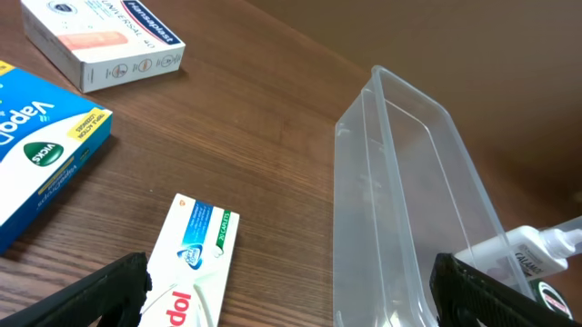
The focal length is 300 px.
Prompt: Figure out whether the surface at 268,184 or the surface at 71,99 is nearer the camera.
Response: surface at 71,99

Prompt: Figure out whether the surface at 549,161 or the surface at 344,237 is nearer the camera.
Response: surface at 344,237

